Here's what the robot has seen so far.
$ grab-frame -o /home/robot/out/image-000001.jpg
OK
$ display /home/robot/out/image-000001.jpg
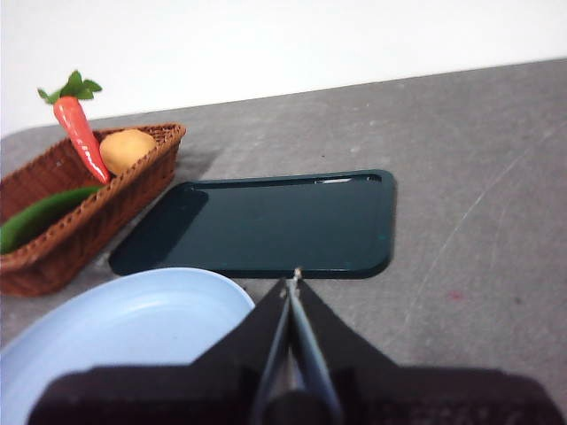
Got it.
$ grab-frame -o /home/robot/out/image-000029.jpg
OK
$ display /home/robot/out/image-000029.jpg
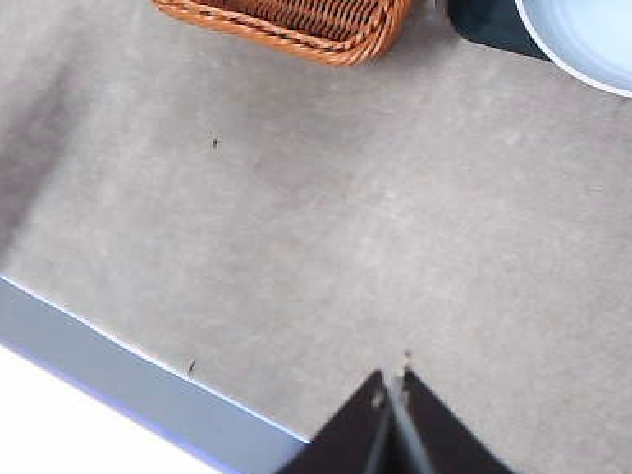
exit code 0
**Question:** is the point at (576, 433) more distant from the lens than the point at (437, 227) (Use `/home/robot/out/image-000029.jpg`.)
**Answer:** no

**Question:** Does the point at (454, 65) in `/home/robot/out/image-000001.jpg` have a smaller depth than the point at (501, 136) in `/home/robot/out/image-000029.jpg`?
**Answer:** no

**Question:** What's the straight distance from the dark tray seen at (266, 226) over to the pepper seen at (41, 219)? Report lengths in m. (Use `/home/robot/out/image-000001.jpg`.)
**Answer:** about 0.250m

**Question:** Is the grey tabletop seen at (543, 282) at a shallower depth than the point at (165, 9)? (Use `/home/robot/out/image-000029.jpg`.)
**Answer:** yes

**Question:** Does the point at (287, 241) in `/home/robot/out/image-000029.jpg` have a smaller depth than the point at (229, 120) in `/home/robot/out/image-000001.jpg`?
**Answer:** yes

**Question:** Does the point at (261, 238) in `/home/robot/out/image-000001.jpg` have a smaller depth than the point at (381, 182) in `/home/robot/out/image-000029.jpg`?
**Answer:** yes

